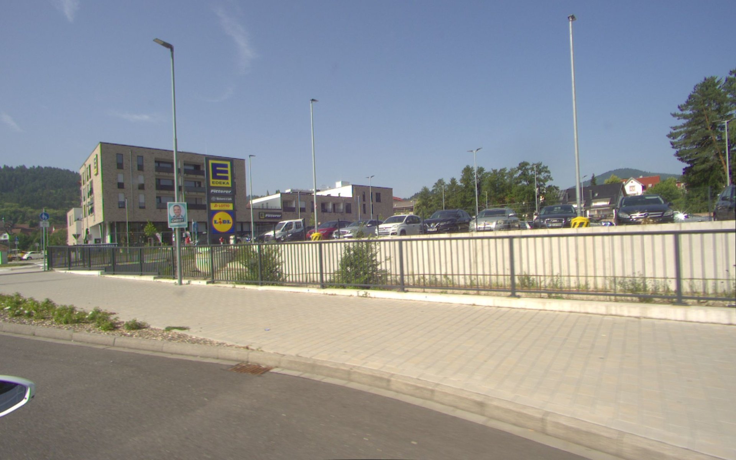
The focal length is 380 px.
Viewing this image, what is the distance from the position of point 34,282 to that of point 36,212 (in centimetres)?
815

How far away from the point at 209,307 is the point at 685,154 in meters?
73.4

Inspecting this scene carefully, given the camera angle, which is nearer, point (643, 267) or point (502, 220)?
point (643, 267)

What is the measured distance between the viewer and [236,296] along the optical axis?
9.71m

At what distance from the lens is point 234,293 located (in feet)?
33.9

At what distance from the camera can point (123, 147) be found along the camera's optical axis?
203 ft

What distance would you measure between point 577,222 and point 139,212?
67.5 m

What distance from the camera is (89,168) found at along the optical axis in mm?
71139

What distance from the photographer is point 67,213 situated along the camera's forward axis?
21.4m

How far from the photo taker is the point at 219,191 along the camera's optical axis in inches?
1362

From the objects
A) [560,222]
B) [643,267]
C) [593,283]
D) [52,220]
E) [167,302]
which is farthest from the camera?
[52,220]

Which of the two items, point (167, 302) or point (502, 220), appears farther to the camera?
point (502, 220)

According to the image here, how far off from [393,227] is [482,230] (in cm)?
425

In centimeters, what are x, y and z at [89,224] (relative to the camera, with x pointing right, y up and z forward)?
(-5313, 225, 7164)

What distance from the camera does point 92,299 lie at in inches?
400

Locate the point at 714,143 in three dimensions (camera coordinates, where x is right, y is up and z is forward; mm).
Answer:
(52897, 13733, 57525)

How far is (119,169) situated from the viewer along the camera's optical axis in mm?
61484

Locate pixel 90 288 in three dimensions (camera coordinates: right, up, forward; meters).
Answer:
(-9.30, -1.65, 12.59)

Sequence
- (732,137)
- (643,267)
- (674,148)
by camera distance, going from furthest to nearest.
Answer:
(674,148), (732,137), (643,267)

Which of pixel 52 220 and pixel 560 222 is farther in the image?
pixel 52 220

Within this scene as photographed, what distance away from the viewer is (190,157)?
69029mm

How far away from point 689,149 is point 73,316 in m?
79.9

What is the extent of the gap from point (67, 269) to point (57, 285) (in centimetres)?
709
